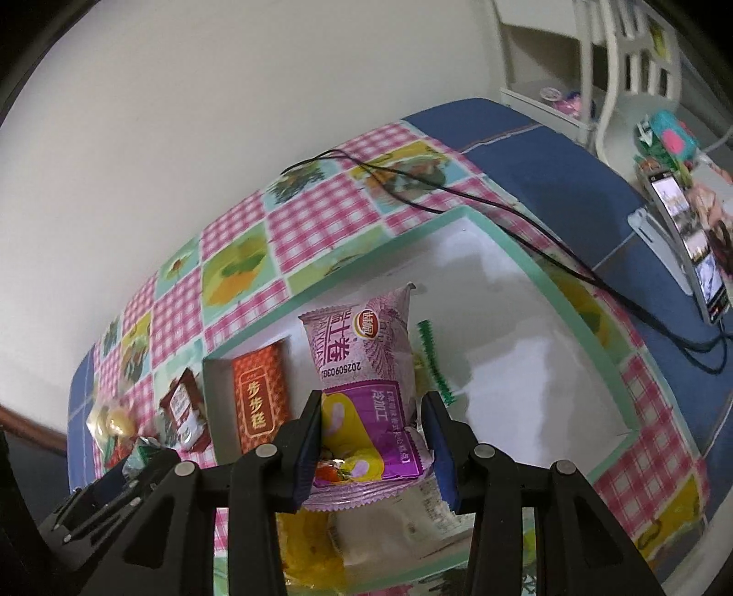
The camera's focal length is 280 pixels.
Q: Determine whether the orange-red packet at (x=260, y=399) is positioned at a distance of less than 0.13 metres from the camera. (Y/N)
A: N.
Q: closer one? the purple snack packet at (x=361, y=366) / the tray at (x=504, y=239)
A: purple snack packet
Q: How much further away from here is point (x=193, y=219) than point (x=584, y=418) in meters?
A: 0.237
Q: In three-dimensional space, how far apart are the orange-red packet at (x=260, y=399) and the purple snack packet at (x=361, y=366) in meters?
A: 0.153
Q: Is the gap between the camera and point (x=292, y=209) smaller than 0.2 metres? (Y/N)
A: N.
